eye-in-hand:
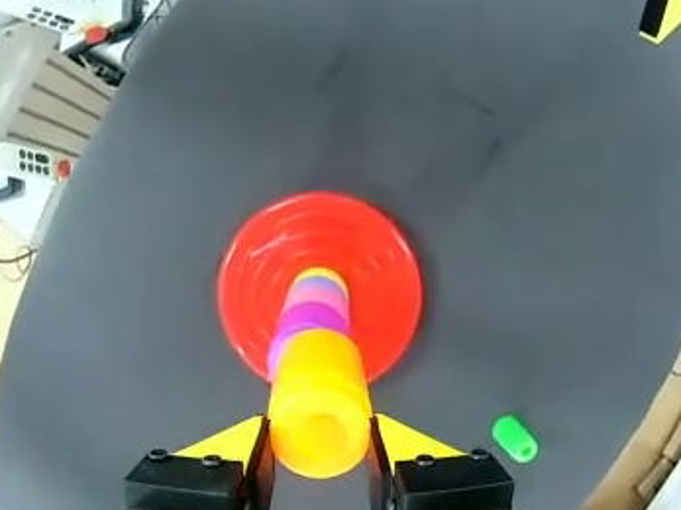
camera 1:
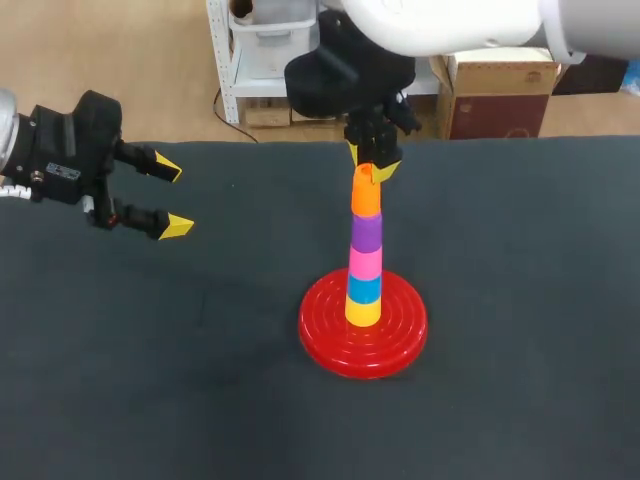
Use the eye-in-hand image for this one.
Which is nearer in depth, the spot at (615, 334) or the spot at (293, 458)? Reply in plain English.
The closer one is the spot at (293, 458).
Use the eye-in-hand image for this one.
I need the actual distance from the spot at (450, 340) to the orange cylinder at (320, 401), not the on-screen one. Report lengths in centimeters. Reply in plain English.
Somewhere around 25.7 cm.
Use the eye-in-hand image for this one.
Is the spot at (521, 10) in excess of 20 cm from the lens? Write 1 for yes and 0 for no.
1
